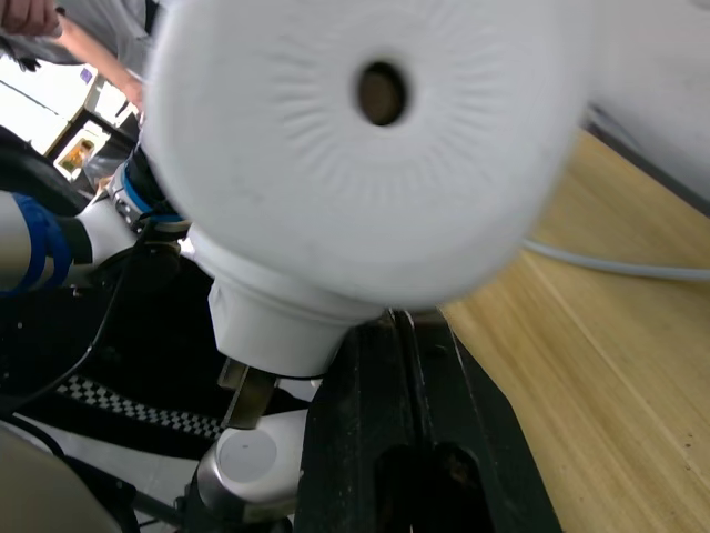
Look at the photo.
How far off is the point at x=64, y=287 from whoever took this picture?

29.7 cm

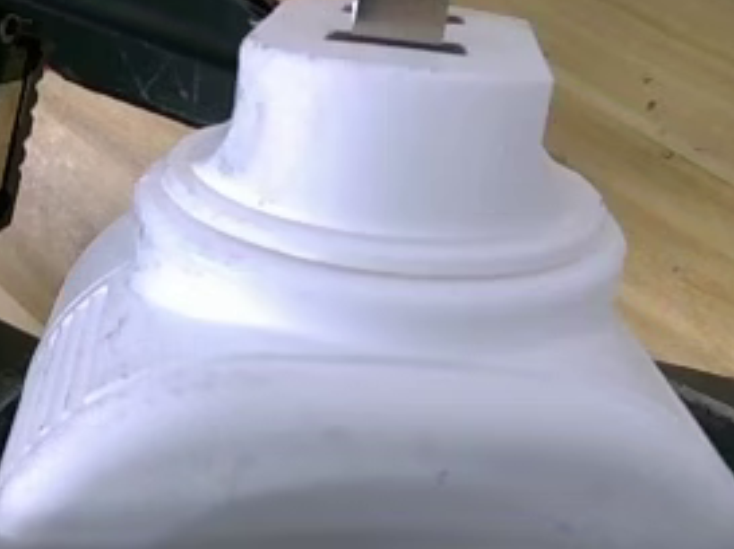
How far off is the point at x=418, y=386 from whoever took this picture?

6.6 cm

